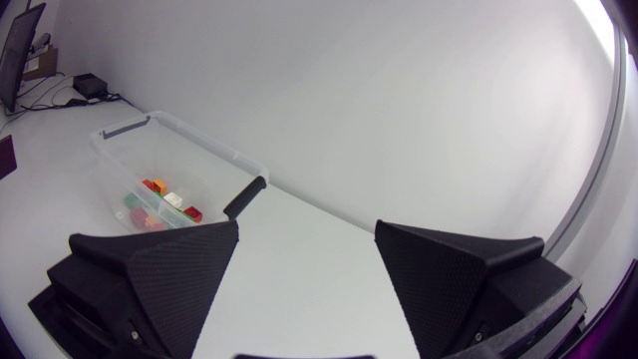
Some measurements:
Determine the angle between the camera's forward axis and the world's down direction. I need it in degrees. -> 63°
